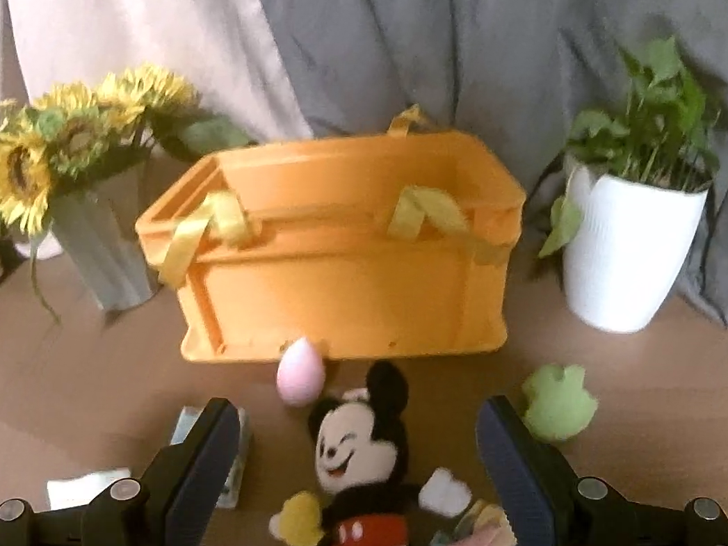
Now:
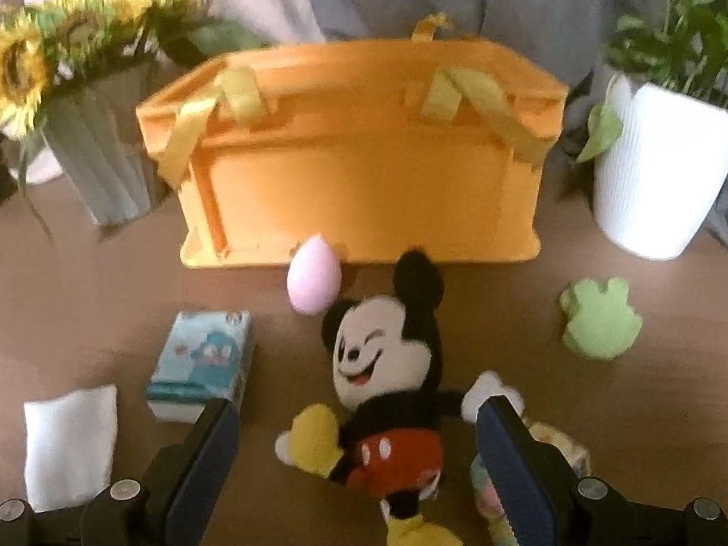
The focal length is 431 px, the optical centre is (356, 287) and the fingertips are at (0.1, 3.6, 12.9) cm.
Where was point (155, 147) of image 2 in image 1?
[154, 259]
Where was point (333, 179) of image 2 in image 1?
[314, 287]
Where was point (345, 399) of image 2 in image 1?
[326, 488]
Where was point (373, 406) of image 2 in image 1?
[348, 495]
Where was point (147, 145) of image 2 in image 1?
[147, 256]
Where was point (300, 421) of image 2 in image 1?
[289, 505]
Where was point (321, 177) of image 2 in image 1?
[303, 285]
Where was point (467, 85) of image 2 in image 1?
[428, 206]
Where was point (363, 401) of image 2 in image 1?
[340, 490]
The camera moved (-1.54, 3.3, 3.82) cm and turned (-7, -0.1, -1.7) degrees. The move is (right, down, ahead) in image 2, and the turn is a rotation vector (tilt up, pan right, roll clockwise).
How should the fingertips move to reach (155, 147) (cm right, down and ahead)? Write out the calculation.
In image 1: (154, 259)
Lens distortion: too large to triangulate
Depth ≈ 26.4 cm
Right of the camera ≈ -14.0 cm
Down from the camera ≈ -9.8 cm
Offset = (right, down, depth) - fingertips = (-14.0, -9.8, 26.4) - (0.1, 3.6, 12.9) = (-14.1, -13.4, 13.5) cm
Between the fingers? no
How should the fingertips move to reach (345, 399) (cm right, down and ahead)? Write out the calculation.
In image 1: (326, 488)
Lens distortion: too large to triangulate
Depth ≈ 21.3 cm
Right of the camera ≈ -0.5 cm
Down from the camera ≈ 5.7 cm
Offset = (right, down, depth) - fingertips = (-0.5, 5.7, 21.3) - (0.1, 3.6, 12.9) = (-0.6, 2.1, 8.4) cm
Between the fingers? no
